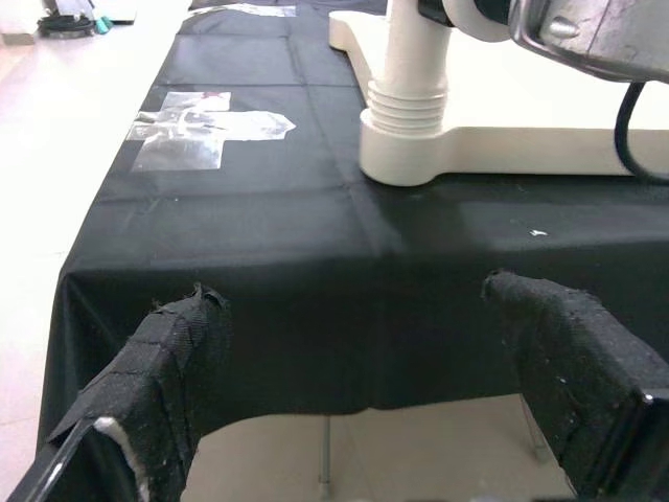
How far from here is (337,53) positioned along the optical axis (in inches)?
20.75

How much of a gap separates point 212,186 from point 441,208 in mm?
147

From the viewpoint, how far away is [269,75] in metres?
0.449

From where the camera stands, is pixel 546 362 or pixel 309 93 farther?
pixel 309 93

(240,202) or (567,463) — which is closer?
(567,463)

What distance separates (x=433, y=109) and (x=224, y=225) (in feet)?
0.480

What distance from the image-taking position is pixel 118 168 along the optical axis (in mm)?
287

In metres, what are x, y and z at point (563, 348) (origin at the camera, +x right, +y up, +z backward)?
(0.041, -0.017, -0.074)

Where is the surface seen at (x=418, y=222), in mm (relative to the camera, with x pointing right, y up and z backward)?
(52, 18, -257)

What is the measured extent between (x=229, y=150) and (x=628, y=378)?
0.970 ft

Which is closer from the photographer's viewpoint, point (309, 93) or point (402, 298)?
point (402, 298)

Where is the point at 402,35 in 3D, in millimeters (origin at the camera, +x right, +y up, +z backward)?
(40, 123, -239)

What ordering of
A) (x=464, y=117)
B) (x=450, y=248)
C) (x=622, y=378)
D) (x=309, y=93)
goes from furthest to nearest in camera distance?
1. (x=309, y=93)
2. (x=464, y=117)
3. (x=450, y=248)
4. (x=622, y=378)

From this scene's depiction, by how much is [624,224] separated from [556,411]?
240 millimetres

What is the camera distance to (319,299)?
0.235 metres

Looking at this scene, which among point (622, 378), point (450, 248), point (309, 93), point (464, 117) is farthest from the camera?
point (309, 93)

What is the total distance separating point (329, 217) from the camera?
0.255m

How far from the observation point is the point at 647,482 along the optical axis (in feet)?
0.194

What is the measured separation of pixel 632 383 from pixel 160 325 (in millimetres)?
79

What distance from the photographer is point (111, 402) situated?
6.3 centimetres

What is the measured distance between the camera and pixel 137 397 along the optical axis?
0.210 feet

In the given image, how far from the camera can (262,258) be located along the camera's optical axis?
0.754 feet

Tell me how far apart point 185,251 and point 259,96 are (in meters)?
0.228
